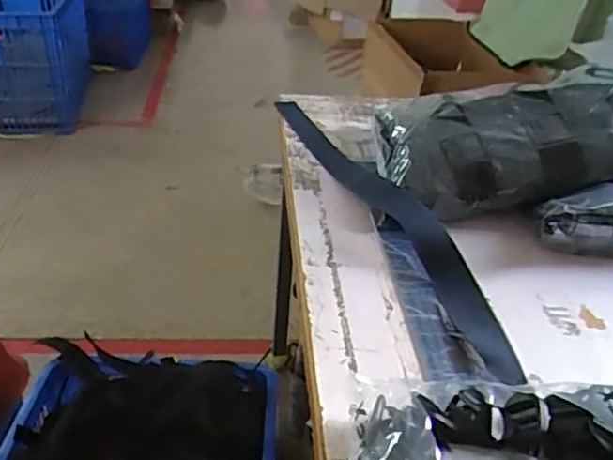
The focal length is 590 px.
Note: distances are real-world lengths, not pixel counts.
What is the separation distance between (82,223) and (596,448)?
1.995 metres

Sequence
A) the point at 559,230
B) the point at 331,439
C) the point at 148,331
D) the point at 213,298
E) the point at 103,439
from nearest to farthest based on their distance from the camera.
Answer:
the point at 331,439 → the point at 559,230 → the point at 103,439 → the point at 148,331 → the point at 213,298

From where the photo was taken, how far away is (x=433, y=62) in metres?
2.110

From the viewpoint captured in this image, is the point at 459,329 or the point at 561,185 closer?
the point at 459,329

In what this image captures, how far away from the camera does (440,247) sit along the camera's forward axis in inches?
23.68

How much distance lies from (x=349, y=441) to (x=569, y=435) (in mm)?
151

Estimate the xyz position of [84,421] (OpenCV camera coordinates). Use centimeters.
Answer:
(-35.4, 30.6, 92.8)

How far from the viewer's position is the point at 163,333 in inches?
57.43

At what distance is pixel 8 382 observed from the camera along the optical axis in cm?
108.5

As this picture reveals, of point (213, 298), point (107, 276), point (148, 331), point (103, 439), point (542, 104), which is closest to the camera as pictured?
point (542, 104)

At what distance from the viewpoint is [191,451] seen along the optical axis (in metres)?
0.854

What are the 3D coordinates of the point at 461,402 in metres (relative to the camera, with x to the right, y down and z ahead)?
(0.113, 0.126, 0.437)

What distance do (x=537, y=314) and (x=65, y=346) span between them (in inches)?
31.60

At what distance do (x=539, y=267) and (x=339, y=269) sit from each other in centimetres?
21.4

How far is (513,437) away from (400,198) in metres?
0.302

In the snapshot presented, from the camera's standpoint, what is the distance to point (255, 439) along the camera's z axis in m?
0.891

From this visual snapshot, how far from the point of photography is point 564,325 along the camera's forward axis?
0.542 metres

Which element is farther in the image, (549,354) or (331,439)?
(549,354)

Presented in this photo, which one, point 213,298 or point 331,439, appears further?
point 213,298

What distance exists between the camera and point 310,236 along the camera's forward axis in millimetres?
627

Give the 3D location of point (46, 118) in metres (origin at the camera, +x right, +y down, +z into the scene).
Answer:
(-1.034, -0.443, 2.306)

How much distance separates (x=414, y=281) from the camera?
1.906 ft

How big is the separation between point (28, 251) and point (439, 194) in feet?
6.032
